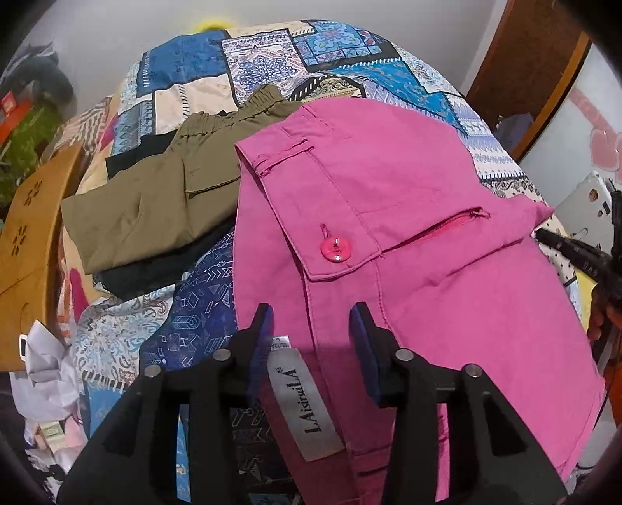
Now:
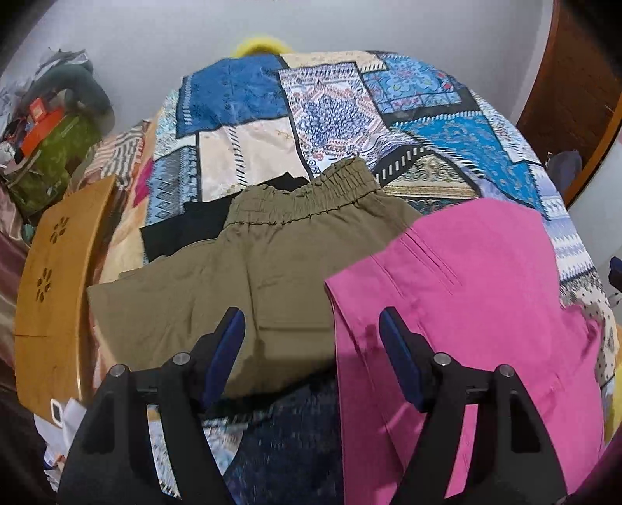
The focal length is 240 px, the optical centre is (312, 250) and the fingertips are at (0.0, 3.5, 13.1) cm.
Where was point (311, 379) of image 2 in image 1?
[229, 219]
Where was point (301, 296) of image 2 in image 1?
[219, 168]
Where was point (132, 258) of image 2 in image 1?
[96, 184]
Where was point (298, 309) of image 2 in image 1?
[217, 176]
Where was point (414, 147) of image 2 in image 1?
[322, 76]
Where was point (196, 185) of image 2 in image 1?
[151, 125]
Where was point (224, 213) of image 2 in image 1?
[171, 139]
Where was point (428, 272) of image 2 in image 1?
[318, 127]
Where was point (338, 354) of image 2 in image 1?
[241, 188]
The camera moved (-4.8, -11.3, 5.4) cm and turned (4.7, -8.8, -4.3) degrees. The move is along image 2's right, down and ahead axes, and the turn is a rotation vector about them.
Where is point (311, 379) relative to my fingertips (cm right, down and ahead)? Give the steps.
Same point in image 1: (229, 219)
Lens distortion: too large to triangulate
Depth by eye ≈ 17.4 cm
Right of the camera ≈ -0.1 cm
Down from the camera ≈ 10.4 cm
Offset = (right, down, depth) − fingertips = (-0.1, 10.4, 17.4) − (0.0, 3.5, 13.1) = (-0.1, 6.9, 4.3) cm
Would the fingertips close on that exact spot? no
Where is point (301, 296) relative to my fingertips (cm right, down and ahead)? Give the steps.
Same point in image 1: (219, 168)
Lens distortion: too large to triangulate
Depth by eye ≈ 20.0 cm
Right of the camera = (x − centre x) × depth ÷ focal length = (301 − 312) × 20.0 ÷ 240 = -0.9 cm
Down from the camera = (y − centre y) × depth ÷ focal length = (296 − 250) × 20.0 ÷ 240 = 3.8 cm
Offset = (right, down, depth) − fingertips = (-0.9, 3.8, 20.0) − (0.0, 3.5, 13.1) = (-0.9, 0.3, 6.9) cm
Would the fingertips close on that exact spot? no
